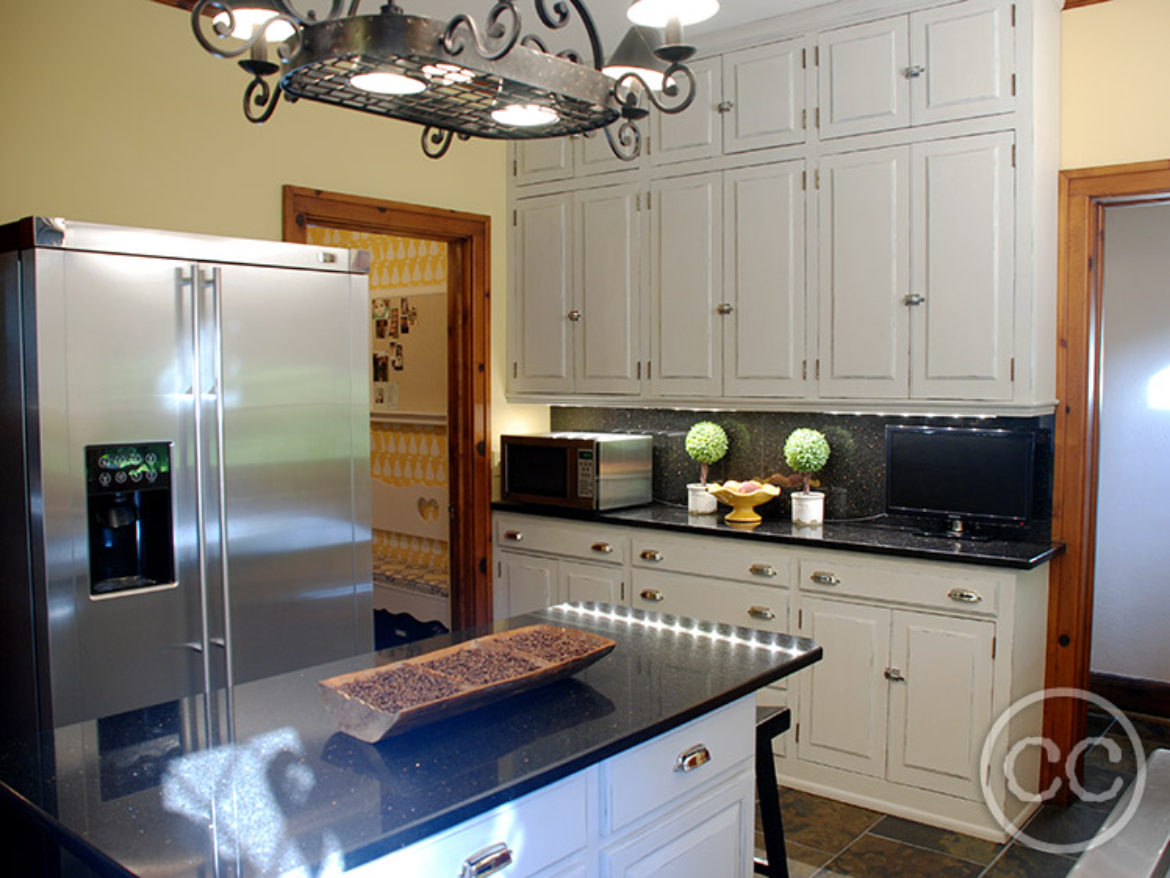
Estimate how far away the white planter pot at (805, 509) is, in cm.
385.0
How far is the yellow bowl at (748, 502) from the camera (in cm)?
387.1
